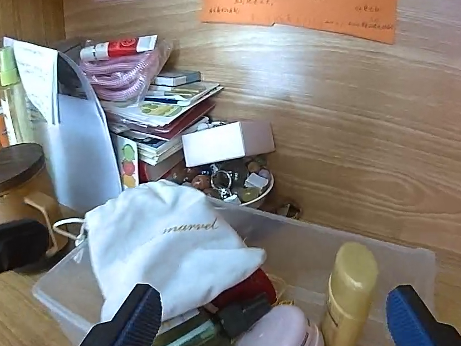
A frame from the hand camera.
If you scanned the image starting at its right edge, which would you reach last, the gold bottle near (353, 278) or the white cloth pouch?
the white cloth pouch
Taking horizontal pixel position as a number rising toward the right, does the white cloth pouch score higher than the gold bottle near (353, 278)?
no
